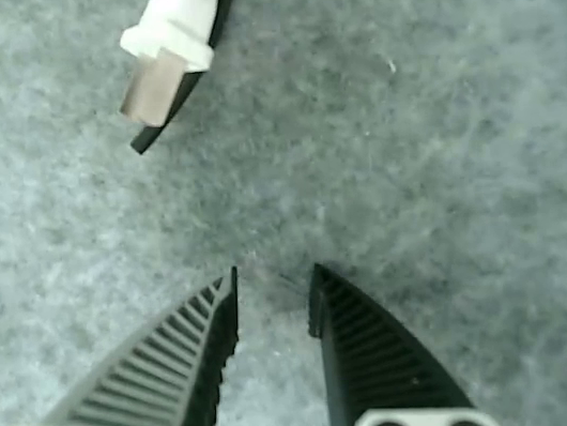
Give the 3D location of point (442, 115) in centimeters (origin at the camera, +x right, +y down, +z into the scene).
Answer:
(3.4, -2.1, 10.4)

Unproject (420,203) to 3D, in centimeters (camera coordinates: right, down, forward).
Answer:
(3.0, -0.2, 10.8)

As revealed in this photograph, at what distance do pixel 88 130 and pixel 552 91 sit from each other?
0.101 m

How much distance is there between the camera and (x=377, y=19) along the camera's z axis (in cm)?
10.2

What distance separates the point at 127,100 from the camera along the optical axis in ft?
0.320

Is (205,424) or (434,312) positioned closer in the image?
(205,424)

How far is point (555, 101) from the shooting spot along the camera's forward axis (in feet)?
0.335

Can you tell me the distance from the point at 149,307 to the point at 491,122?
0.088 metres

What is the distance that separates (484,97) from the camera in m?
0.103

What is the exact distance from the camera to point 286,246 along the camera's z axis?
0.366 ft

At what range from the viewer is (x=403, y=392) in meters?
0.081

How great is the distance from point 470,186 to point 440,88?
22 mm

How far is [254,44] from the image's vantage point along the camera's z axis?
4.11 inches

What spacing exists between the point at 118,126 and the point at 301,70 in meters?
0.043

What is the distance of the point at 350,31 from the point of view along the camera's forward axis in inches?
4.04

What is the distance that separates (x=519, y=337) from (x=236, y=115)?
0.082m

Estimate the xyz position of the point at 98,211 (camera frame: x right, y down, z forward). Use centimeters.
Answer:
(-4.3, 0.0, 11.4)

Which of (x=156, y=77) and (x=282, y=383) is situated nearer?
(x=156, y=77)

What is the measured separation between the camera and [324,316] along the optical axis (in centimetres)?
10.3

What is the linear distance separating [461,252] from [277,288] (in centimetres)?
4.2
